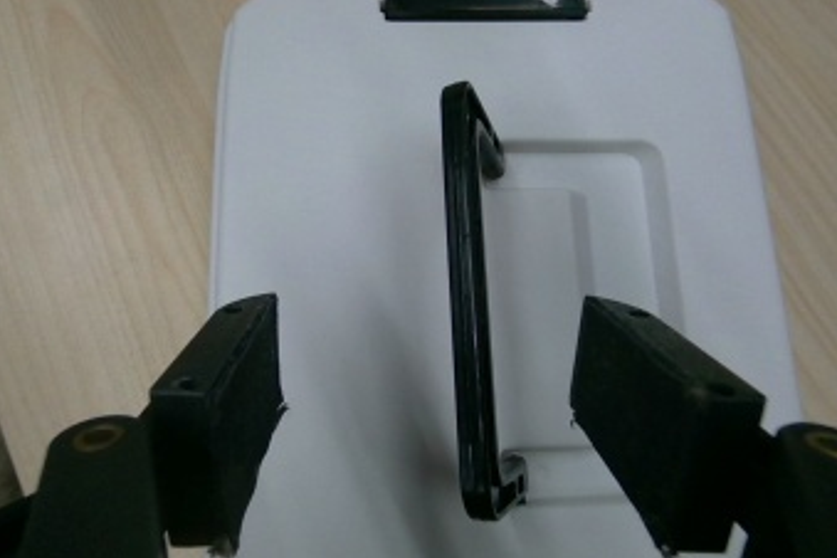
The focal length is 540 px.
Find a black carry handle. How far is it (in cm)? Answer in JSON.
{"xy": [492, 480], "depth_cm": 12.0}
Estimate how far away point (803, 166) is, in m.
0.205
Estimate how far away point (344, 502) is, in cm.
15.7
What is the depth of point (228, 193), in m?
0.174
